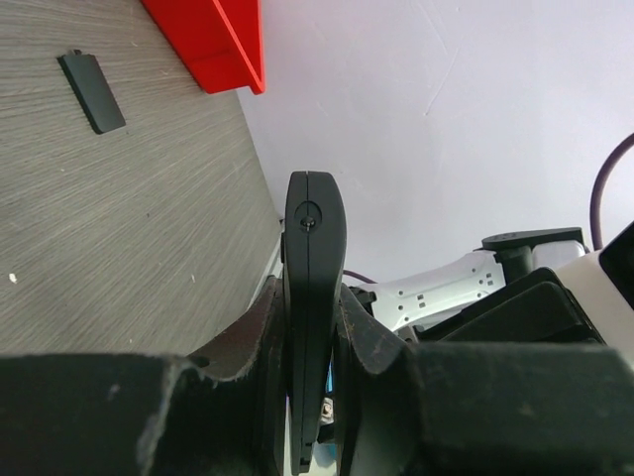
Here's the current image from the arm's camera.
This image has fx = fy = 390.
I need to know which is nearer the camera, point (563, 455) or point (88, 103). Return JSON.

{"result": "point (563, 455)"}

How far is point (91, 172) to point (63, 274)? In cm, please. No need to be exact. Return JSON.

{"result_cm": 8}

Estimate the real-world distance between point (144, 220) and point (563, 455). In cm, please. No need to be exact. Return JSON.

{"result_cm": 34}

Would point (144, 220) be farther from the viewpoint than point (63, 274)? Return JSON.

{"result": true}

